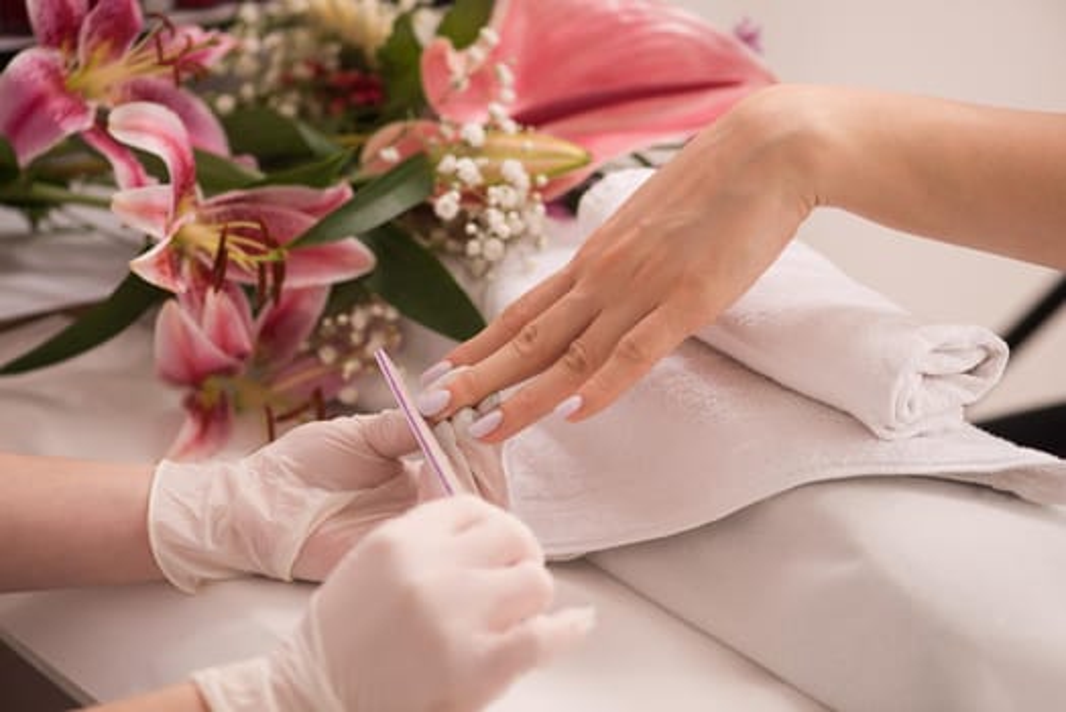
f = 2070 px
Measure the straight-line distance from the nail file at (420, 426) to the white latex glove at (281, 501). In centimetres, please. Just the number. 13.0
